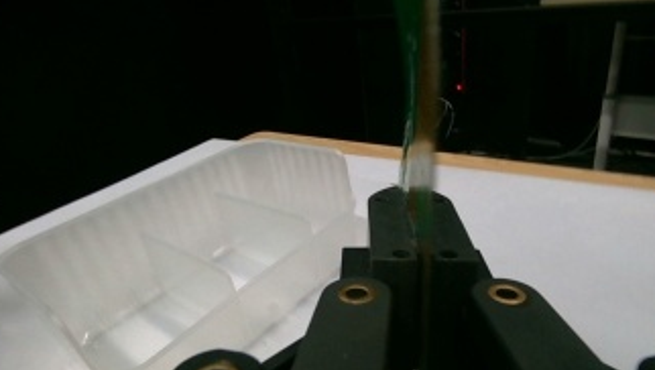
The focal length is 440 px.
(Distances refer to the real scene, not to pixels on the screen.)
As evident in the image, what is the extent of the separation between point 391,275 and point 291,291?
0.27m

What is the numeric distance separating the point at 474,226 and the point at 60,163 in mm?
1071

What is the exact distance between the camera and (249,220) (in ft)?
1.31

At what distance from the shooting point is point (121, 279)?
0.37 m

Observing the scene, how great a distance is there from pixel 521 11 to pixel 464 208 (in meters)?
0.82

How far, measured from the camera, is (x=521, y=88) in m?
1.59

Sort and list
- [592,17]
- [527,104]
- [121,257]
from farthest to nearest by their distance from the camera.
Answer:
[527,104] > [592,17] > [121,257]

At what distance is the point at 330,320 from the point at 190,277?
0.966 ft

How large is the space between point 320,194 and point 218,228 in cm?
10.2

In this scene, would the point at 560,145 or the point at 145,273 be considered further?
the point at 560,145

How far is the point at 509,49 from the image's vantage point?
1645 mm

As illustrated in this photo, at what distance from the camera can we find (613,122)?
1.45 metres

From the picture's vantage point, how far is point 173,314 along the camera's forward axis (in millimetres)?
365

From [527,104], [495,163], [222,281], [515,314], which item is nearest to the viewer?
[515,314]

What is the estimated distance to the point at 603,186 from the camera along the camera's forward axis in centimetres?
43.5

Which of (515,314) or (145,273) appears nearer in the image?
(515,314)

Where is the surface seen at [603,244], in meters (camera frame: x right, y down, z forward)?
(0.231, 0.050, 0.348)

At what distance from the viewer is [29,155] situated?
1078 mm

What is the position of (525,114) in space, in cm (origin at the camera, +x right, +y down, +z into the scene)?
(74.2, -26.3, 160.2)

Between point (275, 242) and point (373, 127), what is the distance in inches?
57.30

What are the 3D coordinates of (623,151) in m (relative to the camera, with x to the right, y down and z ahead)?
(1.257, -0.145, 1.772)

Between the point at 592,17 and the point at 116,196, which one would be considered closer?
the point at 116,196

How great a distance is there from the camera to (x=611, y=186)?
1.426ft
